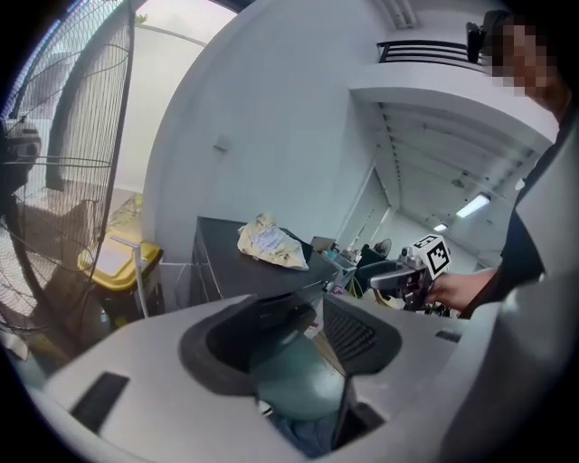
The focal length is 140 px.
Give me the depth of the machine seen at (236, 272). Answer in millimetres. approx. 371 mm
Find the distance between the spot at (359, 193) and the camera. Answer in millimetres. approx. 2005 mm
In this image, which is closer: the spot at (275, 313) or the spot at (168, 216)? the spot at (275, 313)
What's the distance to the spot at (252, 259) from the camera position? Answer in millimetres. approx. 472 mm
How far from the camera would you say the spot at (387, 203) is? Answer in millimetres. approx. 4325 mm
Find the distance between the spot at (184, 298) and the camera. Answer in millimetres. approx. 767 mm
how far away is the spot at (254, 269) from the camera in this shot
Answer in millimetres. approx. 425 mm
